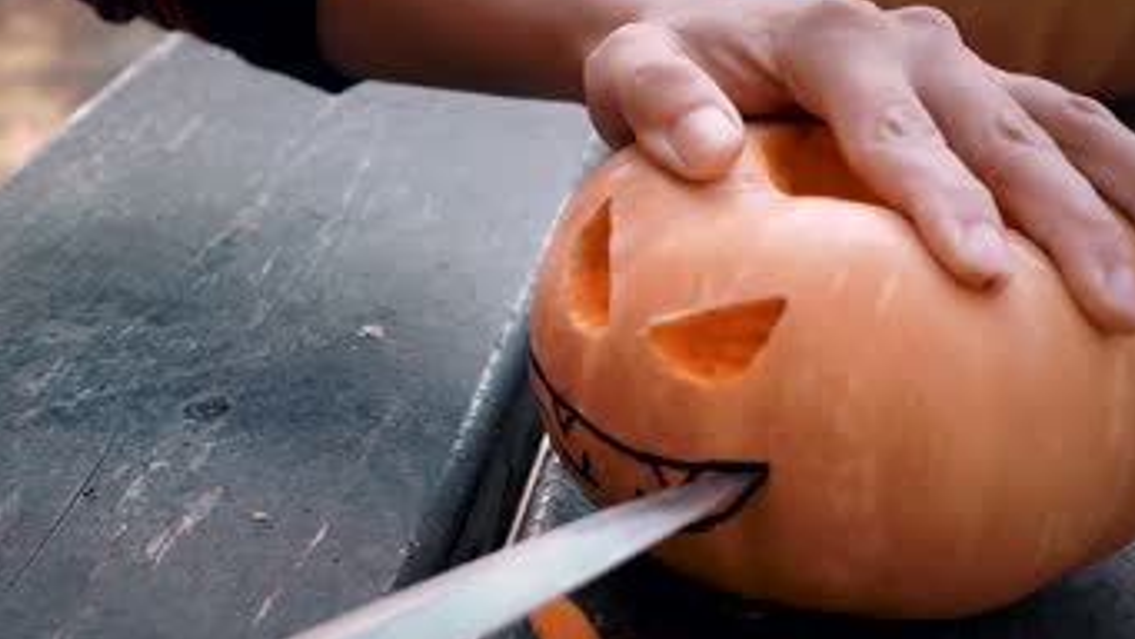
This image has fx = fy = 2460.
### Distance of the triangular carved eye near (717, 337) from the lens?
690 mm.

